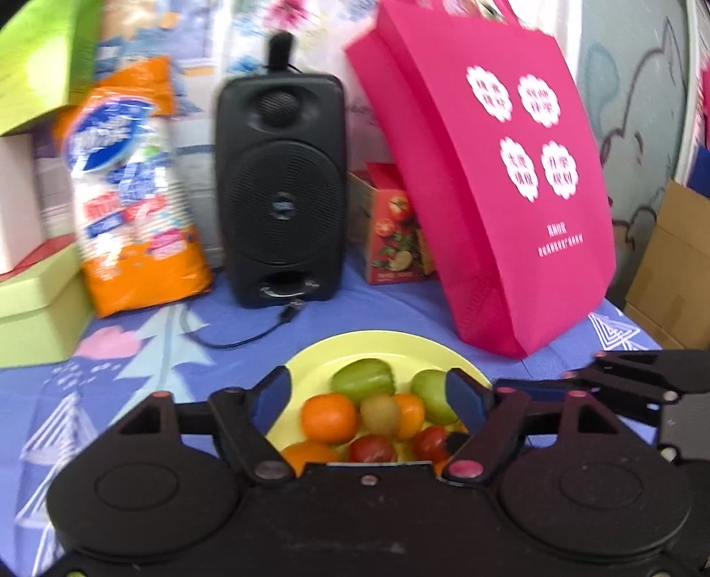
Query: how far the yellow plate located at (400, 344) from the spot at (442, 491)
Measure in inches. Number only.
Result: 9.4
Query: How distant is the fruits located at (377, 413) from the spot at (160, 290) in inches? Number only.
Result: 10.1
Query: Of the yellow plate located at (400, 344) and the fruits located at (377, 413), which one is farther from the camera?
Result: yellow plate
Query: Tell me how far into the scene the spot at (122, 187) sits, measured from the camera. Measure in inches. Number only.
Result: 10.0
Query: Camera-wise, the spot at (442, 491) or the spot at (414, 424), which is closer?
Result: spot at (442, 491)
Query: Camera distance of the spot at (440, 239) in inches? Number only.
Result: 12.0
